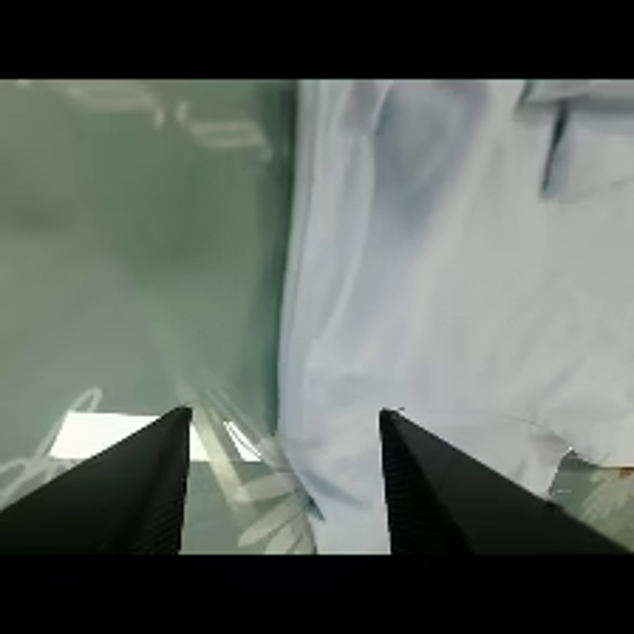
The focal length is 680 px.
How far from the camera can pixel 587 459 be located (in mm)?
451

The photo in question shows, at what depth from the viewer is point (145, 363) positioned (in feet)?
0.69

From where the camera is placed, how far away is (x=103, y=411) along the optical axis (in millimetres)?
208

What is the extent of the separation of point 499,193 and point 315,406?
115mm

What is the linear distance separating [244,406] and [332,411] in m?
0.05

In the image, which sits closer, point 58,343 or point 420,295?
point 58,343

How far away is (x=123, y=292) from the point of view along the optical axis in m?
0.19

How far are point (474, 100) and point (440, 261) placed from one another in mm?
63

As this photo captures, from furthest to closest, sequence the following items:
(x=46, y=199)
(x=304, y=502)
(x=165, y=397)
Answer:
(x=304, y=502), (x=165, y=397), (x=46, y=199)

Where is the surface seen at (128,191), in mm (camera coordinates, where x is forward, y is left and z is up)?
(181, 44, 37)

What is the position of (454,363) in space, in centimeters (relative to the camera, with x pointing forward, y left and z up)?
(31.0, -7.2, -1.6)

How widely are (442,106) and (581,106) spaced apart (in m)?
0.08

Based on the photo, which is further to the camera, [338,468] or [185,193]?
[338,468]

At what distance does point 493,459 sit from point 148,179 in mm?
267

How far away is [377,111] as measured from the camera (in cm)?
21.7

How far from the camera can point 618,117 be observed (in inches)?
11.77

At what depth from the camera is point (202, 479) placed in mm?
246

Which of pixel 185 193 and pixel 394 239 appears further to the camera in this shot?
pixel 394 239

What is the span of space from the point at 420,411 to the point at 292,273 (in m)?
0.12

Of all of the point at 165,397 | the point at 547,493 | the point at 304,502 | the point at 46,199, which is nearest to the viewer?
the point at 46,199

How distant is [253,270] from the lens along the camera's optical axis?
0.710 ft

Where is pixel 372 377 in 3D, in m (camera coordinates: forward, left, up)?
(0.280, -0.032, -0.020)

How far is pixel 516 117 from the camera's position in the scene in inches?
10.35
